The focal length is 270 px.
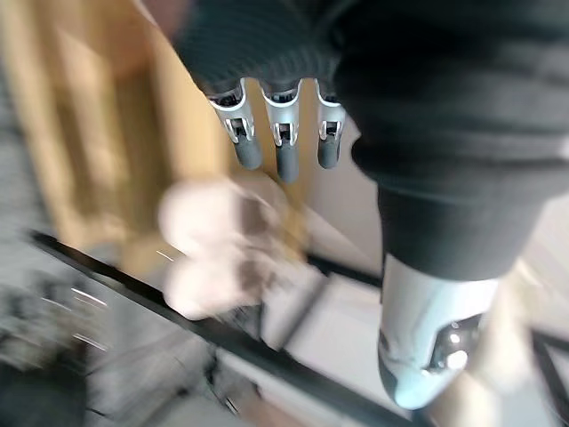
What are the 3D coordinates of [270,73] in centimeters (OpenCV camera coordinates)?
(-0.6, -3.9, 7.1)

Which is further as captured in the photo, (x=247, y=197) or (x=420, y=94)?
(x=247, y=197)

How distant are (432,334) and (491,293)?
1.8 cm

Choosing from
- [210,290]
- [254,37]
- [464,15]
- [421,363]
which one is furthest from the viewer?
[210,290]

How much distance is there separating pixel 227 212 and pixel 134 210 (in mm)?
186

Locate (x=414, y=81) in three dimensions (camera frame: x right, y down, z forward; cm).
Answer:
(2.0, -2.3, 4.5)

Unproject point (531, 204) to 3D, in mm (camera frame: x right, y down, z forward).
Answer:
(45, -3, 51)

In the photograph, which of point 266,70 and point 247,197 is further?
point 247,197

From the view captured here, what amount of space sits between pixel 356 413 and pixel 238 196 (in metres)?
0.290

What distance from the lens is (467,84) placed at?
0.043 m

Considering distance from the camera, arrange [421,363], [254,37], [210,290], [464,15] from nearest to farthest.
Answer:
[464,15] → [254,37] → [421,363] → [210,290]

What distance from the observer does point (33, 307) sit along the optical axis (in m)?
0.586

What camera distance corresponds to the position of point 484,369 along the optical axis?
0.230 m

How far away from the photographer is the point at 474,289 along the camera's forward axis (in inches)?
2.39

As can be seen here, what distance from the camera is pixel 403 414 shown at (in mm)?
291

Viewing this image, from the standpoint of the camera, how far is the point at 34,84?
42.5 cm

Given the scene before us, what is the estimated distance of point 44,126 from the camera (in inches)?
17.78

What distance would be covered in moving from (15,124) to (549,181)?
0.727 m

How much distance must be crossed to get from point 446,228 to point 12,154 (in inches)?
28.17

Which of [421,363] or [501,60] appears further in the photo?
[421,363]

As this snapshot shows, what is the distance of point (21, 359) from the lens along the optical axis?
58.6cm

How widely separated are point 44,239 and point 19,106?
25.0 cm

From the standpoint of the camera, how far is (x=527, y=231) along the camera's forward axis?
56mm
